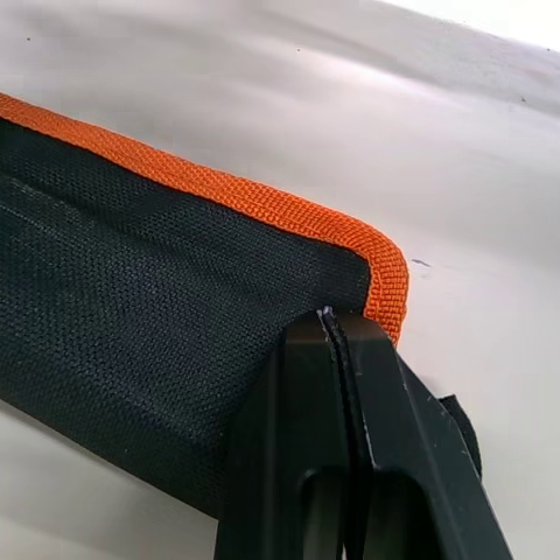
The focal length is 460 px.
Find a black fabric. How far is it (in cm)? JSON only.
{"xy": [104, 298], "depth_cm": 9.2}
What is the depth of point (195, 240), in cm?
10.6
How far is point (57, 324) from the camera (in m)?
0.087
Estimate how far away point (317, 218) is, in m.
0.114
